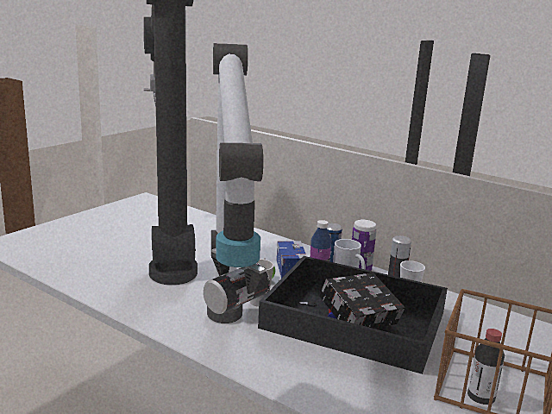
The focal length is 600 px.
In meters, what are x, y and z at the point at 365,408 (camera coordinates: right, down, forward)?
(0.179, 0.403, 1.195)

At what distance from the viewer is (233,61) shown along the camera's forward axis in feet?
4.186

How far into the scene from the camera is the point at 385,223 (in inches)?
81.63

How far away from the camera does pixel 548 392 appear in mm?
1228

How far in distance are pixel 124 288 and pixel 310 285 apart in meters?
0.511

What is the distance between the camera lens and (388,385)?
1.268 metres

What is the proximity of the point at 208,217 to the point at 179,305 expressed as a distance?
0.638 m

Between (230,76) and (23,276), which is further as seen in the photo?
(23,276)

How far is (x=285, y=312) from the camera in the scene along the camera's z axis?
4.632ft

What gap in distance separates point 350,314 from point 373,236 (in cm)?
39.9

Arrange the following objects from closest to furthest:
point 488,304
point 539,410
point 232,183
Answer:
1. point 232,183
2. point 539,410
3. point 488,304

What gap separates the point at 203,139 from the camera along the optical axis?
247.8cm

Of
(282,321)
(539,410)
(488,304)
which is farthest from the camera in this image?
(488,304)

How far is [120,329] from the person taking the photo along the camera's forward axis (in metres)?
1.460

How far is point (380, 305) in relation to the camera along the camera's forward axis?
1.431m

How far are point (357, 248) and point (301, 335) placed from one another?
0.356m

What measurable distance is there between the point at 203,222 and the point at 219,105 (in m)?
0.817

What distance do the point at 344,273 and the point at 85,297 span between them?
2.273 ft

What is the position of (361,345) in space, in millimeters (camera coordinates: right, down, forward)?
(195, 314, 1354)

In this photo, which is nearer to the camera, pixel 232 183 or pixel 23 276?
pixel 232 183

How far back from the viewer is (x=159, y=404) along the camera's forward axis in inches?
93.98

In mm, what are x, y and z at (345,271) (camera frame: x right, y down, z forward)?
(191, 177, 1643)
